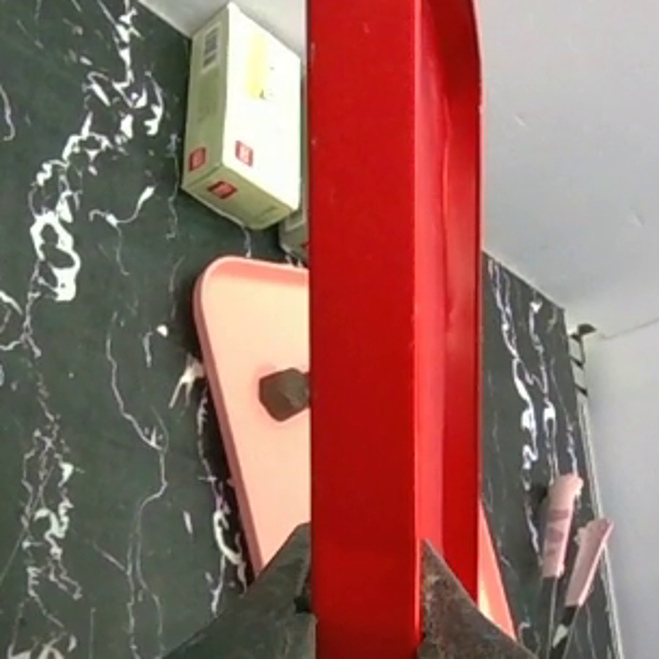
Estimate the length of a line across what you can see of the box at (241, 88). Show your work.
True span ≈ 12.0 cm
Edges: (241, 14), (241, 223)
Apparent span = 223 − 14 = 209 px
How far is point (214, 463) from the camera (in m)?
0.462
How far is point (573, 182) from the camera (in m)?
0.710
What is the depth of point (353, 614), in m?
0.099
